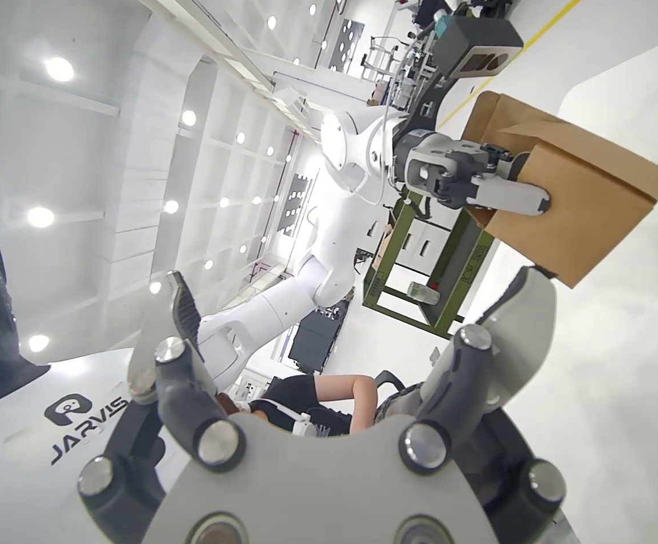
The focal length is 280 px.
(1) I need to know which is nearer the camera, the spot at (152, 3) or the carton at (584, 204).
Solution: Going with the carton at (584, 204).
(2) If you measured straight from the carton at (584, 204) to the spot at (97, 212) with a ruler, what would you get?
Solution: approx 4.85 metres
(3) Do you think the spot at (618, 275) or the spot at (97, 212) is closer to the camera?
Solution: The spot at (618, 275) is closer to the camera.
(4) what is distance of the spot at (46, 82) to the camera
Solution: It's about 2.58 metres away.
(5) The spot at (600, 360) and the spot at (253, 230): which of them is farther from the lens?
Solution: The more distant is the spot at (253, 230).
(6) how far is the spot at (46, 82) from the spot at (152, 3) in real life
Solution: Roughly 1.52 metres in a straight line.
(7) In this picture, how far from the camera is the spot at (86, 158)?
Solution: About 3.27 metres.
